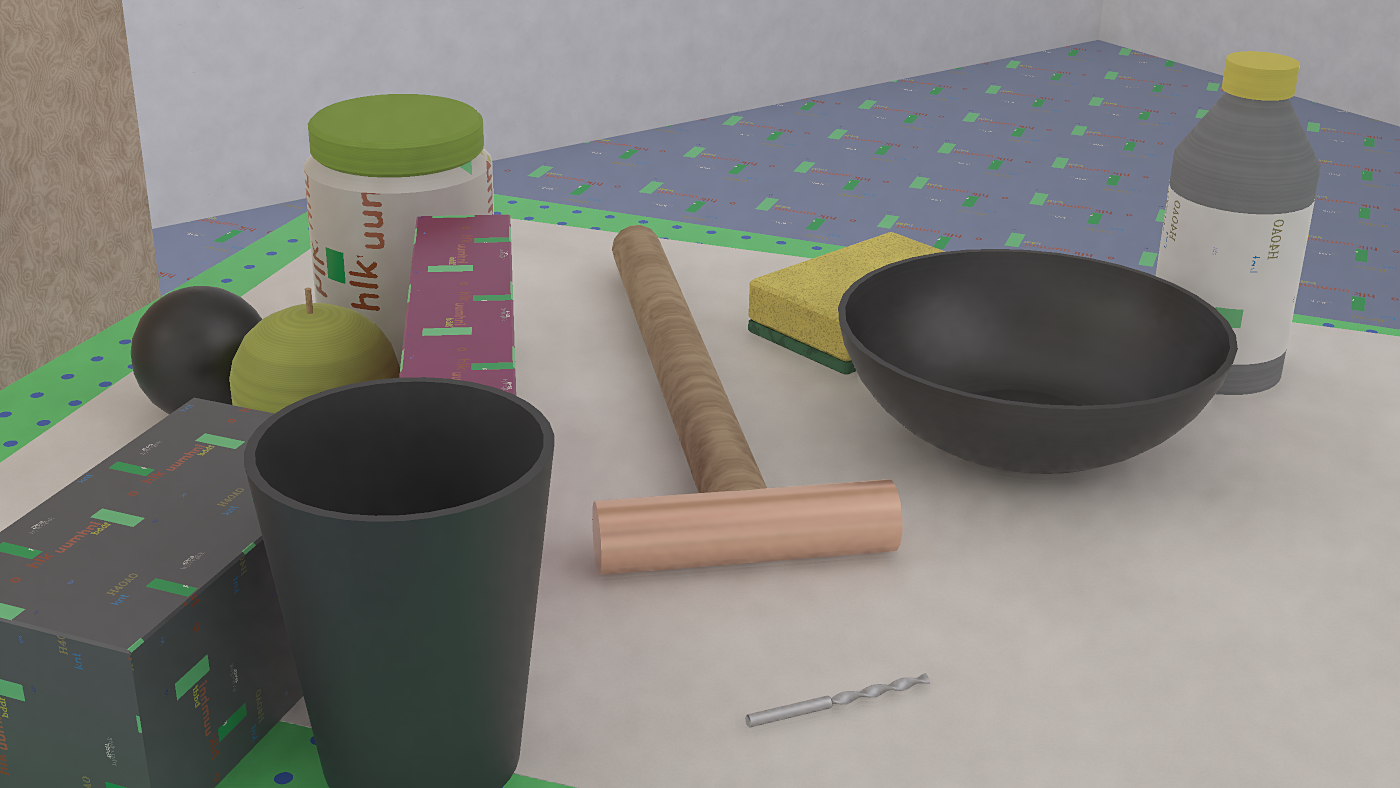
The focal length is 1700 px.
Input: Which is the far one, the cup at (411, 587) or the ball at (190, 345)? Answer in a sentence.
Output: Checking the cup at (411, 587) against the ball at (190, 345), the farther from the camera turns out to be the ball.
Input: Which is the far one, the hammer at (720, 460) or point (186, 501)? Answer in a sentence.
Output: Checking the hammer at (720, 460) against point (186, 501), the farther from the camera turns out to be the hammer at (720, 460).
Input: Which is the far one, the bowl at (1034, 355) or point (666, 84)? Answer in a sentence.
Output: Checking the bowl at (1034, 355) against point (666, 84), the farther from the camera turns out to be point (666, 84).
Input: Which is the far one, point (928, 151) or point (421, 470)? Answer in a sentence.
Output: Checking point (928, 151) against point (421, 470), the farther from the camera turns out to be point (928, 151).
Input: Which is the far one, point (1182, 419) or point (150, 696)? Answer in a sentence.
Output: Checking point (1182, 419) against point (150, 696), the farther from the camera turns out to be point (1182, 419).
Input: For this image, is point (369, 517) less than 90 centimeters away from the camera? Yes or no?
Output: Yes
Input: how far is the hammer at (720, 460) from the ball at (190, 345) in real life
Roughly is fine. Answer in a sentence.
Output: From the ball at (190, 345) to the hammer at (720, 460) it is 22 centimeters.
